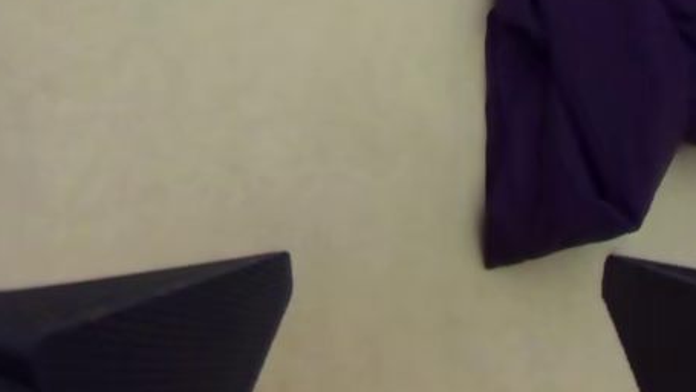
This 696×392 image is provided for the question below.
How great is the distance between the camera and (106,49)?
26.6 centimetres

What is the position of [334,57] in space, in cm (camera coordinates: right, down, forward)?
(-0.9, -8.0, 30.1)

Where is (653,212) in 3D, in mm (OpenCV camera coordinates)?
(214, 16, 329)

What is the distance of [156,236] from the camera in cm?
24.4

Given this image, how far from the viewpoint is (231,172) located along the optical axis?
265 mm

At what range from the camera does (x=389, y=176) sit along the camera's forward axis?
11.26 inches

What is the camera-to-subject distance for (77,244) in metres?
0.232

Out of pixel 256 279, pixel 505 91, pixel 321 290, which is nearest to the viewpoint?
pixel 256 279

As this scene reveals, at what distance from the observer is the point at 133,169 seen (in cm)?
25.1

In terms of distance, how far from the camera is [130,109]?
0.853 ft

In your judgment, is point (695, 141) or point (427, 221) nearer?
point (427, 221)

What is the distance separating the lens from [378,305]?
261 millimetres

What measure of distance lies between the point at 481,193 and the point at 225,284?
234mm

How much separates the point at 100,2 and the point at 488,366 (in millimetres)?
299

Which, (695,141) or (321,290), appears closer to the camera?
(321,290)

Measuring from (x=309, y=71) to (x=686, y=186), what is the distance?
0.294 m

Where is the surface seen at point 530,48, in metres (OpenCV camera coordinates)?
(0.115, -0.093, 0.312)

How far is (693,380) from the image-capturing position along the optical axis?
66 mm

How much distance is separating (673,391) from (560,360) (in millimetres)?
222

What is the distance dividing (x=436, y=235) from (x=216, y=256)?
0.381ft

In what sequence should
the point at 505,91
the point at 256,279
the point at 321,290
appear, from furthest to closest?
the point at 505,91, the point at 321,290, the point at 256,279

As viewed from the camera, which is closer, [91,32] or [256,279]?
[256,279]

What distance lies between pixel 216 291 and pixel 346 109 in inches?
8.69
